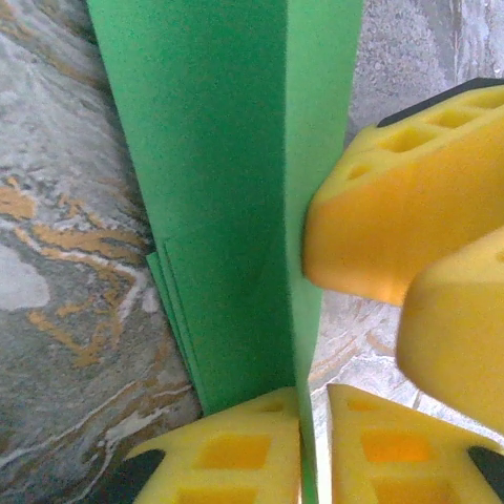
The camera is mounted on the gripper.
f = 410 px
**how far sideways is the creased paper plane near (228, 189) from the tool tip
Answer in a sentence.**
The horizontal offset in the image from the tool tip to the creased paper plane near (228, 189) is 1.5 centimetres to the left.

